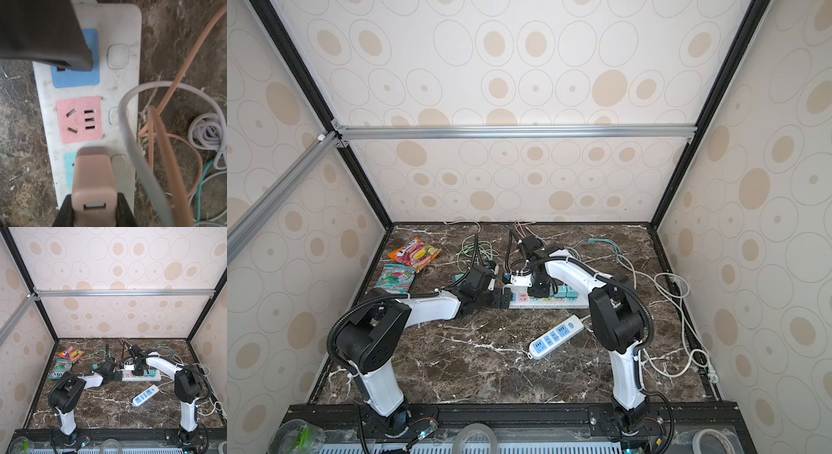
Q: L/R offset to the long white plastic power strip near [122, 89] from the tips?
A: right: 22 mm
Q: Please tell me how far I should go up or down in the tool frame to center on the squat salmon-pink plastic charger plug near [93, 177].
A: up: 23 mm
Q: From the end effector's own viewpoint, up or down to point at the long white plastic power strip near [122, 89]?
A: up
